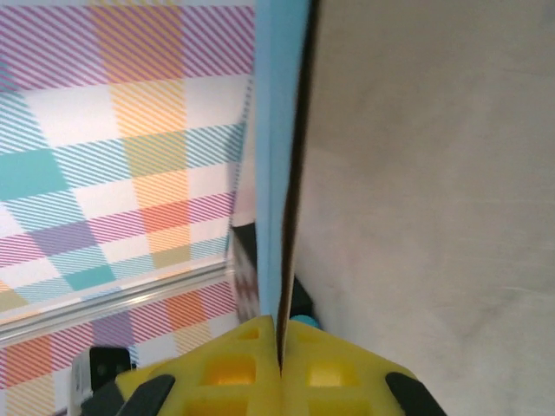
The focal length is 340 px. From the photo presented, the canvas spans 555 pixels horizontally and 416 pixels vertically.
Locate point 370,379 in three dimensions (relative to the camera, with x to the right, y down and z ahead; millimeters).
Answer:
(18, 31, 62)

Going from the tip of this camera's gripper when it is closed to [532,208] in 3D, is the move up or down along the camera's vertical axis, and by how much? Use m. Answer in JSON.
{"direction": "up", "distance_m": 0.035}

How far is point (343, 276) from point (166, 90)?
0.31 metres

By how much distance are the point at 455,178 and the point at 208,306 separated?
2.625 feet

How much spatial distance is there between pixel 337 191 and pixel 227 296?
686 millimetres

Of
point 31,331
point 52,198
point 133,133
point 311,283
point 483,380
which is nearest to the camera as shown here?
point 483,380

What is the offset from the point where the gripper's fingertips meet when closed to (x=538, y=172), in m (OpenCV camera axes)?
(0.114, -0.051, 0.053)

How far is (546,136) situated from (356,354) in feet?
0.44

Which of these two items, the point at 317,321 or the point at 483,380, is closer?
the point at 483,380

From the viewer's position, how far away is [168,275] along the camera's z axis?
86.9 centimetres

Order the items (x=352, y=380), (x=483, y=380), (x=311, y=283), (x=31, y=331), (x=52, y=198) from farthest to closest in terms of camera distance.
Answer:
(x=31, y=331) > (x=52, y=198) > (x=311, y=283) > (x=483, y=380) > (x=352, y=380)

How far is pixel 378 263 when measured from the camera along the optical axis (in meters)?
0.27

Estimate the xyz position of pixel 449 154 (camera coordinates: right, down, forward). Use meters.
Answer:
(0.097, -0.030, 0.186)

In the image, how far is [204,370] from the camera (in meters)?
0.07

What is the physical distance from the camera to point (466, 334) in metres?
0.20

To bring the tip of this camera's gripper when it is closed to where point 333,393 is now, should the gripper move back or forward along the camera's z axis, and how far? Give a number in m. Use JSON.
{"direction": "back", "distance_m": 0.035}

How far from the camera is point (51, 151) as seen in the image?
0.44m

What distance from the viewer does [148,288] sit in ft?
2.83

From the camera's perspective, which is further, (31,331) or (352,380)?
(31,331)

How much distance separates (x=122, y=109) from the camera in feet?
1.41

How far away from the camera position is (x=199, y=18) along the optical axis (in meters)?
0.37

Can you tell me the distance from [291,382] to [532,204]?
0.15 metres

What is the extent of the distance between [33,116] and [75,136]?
0.05 m

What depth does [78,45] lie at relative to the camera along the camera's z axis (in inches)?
13.67

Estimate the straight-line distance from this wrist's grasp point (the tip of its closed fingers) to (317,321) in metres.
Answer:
0.33

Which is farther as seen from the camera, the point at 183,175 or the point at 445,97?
the point at 183,175

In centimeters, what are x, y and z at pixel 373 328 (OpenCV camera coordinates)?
(8.7, 10.3, 29.5)
